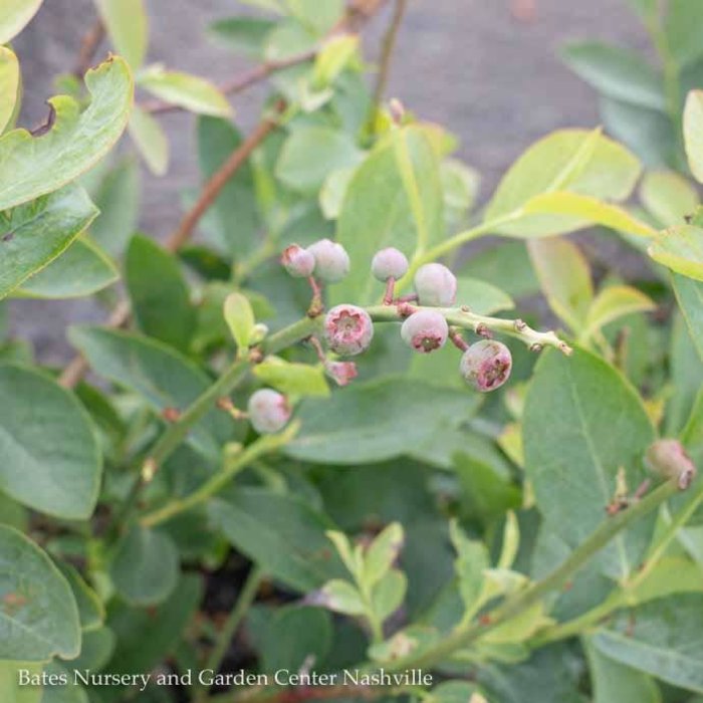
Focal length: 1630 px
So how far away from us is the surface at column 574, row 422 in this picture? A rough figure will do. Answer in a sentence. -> I'd say 0.39 meters.
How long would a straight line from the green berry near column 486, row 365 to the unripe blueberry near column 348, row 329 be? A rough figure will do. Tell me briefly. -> 0.03 meters
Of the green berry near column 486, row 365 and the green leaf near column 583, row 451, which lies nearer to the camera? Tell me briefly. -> Looks like the green berry.
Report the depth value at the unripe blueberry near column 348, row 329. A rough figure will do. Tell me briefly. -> Around 0.31 meters.
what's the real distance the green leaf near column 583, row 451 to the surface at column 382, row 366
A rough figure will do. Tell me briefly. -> Straight line: 0.12 meters.
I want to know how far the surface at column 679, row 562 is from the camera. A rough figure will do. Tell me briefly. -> Roughly 0.41 meters from the viewpoint.
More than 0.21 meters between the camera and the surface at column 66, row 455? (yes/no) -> yes
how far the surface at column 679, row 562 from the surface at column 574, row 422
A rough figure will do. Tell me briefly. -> Close to 0.05 meters.
